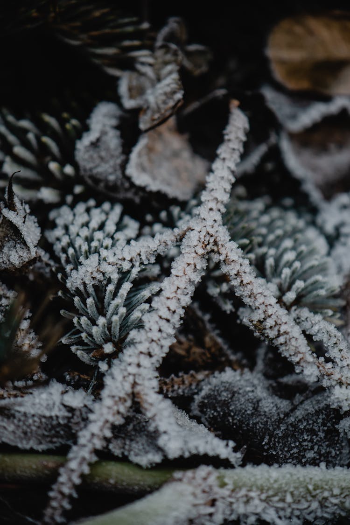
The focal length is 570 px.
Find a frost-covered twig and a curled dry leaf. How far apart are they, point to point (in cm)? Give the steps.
Frost-covered twig: pixel (265, 307), depth ≈ 19.2 cm
Curled dry leaf: pixel (161, 74), depth ≈ 23.2 cm
Offset across the image ≈ 9.8 cm
Depth offset = 23.2 - 19.2 = 4.0 cm
Straight-line distance = √(offset across the image² + depth offset²) = √(9.8² + 4.0²) = 10.6 cm
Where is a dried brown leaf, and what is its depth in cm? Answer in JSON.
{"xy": [167, 163], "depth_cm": 23.6}
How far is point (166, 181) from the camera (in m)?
0.23
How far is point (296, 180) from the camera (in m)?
0.27
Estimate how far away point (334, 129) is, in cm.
27.2
